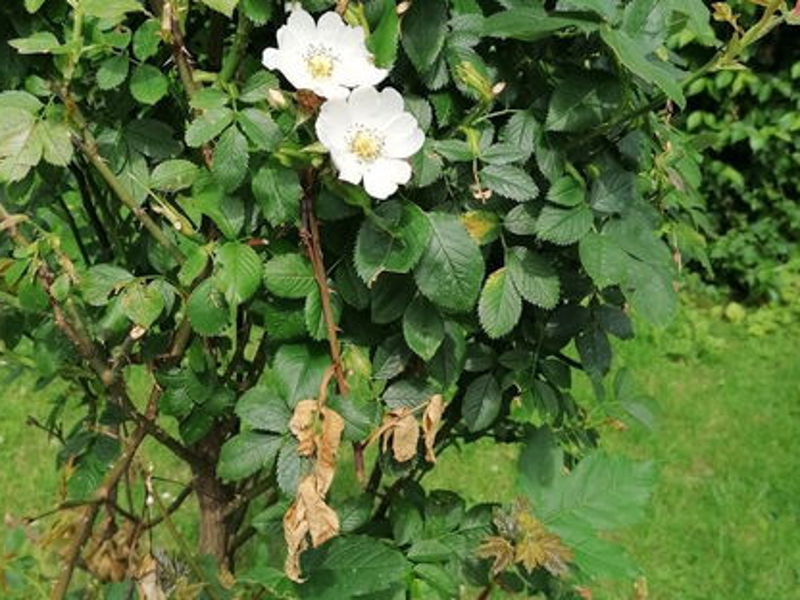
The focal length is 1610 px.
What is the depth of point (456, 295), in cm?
89.0
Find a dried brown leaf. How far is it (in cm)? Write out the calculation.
Pixel: (306, 524)
Edge pixels: (293, 579), (314, 477)
Span in pixels = sqrt((314 - 293)^2 + (579 - 477)^2) = 104 px
True span: about 5.8 cm
Depth = focal length * true span / span in pixels = 1610 * 5.8 / 104 = 89.8 cm
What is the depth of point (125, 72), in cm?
91.4
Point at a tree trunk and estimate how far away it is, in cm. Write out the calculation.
Pixel: (212, 516)
Edge pixels: (208, 474), (222, 564)
Span in pixels = sqrt((222 - 208)^2 + (564 - 474)^2) = 91 px
True span: about 6.7 cm
Depth = focal length * true span / span in pixels = 1610 * 6.7 / 91 = 118.5 cm
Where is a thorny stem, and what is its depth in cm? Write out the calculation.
Pixel: (324, 291)
Edge pixels: (304, 172), (362, 479)
Span in pixels = sqrt((362 - 304)^2 + (479 - 172)^2) = 312 px
True span: about 17.5 cm
Depth = focal length * true span / span in pixels = 1610 * 17.5 / 312 = 90.3 cm
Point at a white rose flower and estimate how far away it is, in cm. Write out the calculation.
Pixel: (324, 54)
Edge pixels: (277, 39), (385, 75)
Span in pixels = sqrt((385 - 277)^2 + (75 - 39)^2) = 114 px
True span: about 6.0 cm
Depth = focal length * true span / span in pixels = 1610 * 6.0 / 114 = 84.7 cm
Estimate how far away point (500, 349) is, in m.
1.035
